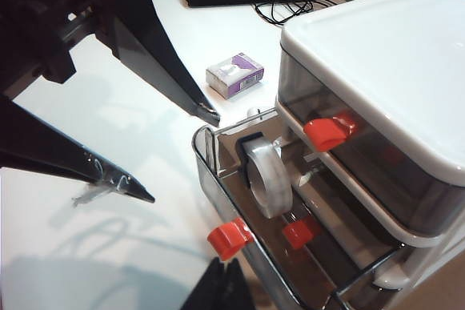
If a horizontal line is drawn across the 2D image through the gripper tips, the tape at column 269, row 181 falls above it.
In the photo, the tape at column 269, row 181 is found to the right of the gripper.
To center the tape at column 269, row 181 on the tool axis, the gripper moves 0.012 metres to the right and 0.055 metres down.
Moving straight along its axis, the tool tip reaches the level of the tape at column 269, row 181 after 0.105 metres.
